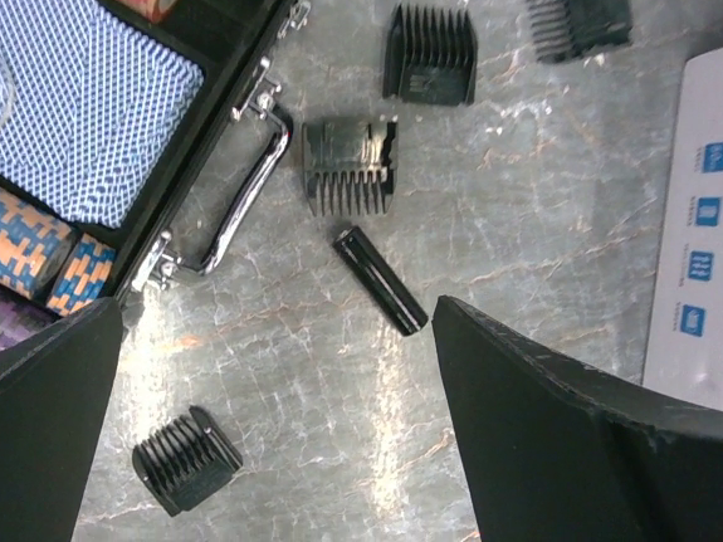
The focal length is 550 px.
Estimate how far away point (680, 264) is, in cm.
30.3
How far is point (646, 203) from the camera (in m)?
0.32
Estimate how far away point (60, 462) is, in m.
0.11
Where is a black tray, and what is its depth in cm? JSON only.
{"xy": [225, 20], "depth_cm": 27.6}
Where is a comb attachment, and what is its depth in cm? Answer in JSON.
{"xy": [433, 44], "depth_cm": 28.9}
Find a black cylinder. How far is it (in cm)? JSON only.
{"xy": [355, 247], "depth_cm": 29.2}
